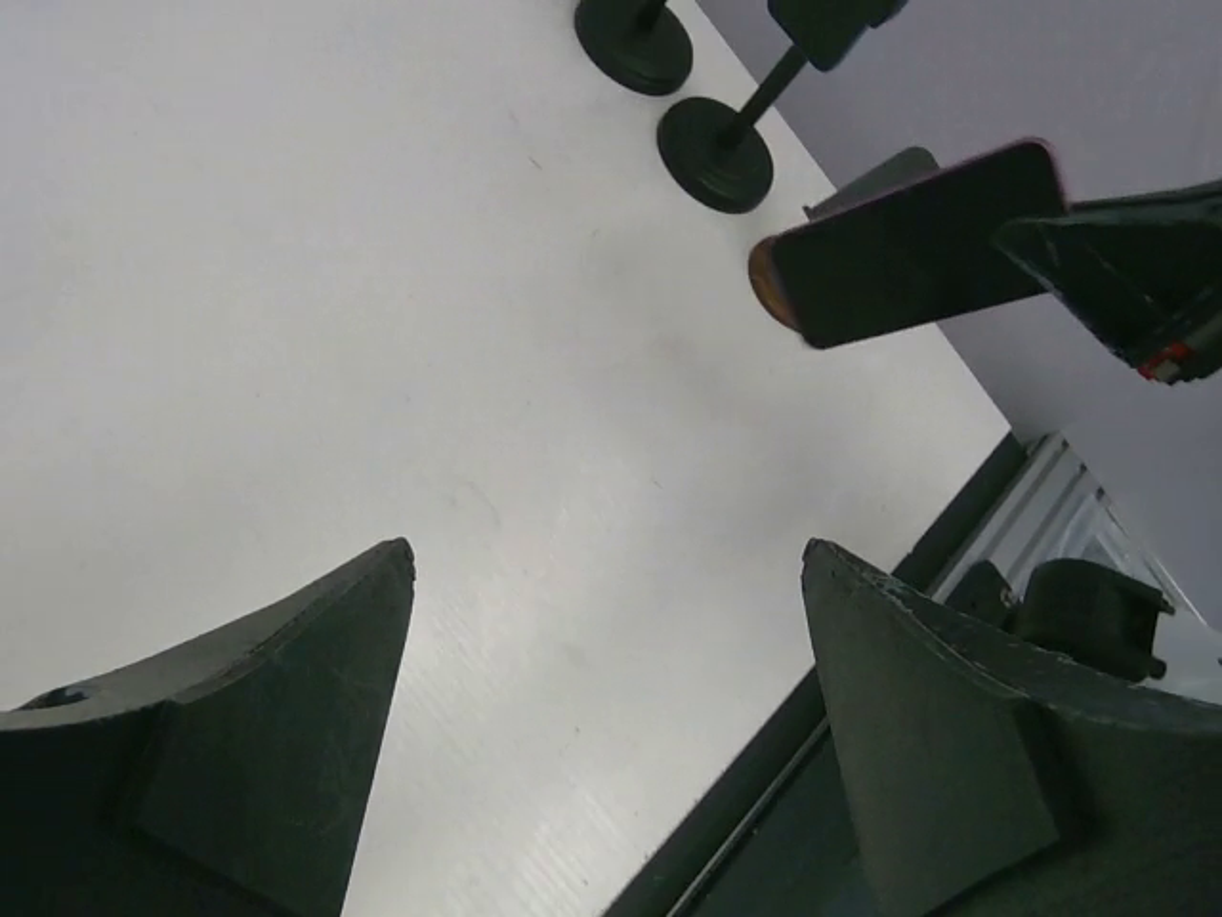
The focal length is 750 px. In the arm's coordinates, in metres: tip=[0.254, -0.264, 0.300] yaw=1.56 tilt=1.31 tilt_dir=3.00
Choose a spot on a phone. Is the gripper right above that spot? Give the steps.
Phone: pixel (905, 258)
Where the gripper would land: (366, 696)
Gap right in the picture ≈ 0.202 m
Gap up in the picture ≈ 0.199 m
Picture right, in the arm's axes = (cos(yaw), sin(yaw)) = (cos(1.56), sin(1.56)) = (0.011, 1.000)
Picture up, in the arm's axes = (-sin(yaw), cos(yaw)) = (-1.000, 0.011)
Move = gap right × picture right + gap up × picture up = 0.202 × (0.011, 1.000) + 0.199 × (-1.000, 0.011) = (-0.197, 0.204) m
Target = tip + move = (0.254, -0.264) + (-0.197, 0.204) = (0.057, -0.060) m
Length of the move = √((-0.197)² + 0.204²) = 0.284 m
Lined up (within 0.02 m)? 0.284 ≥ 0.02, so no
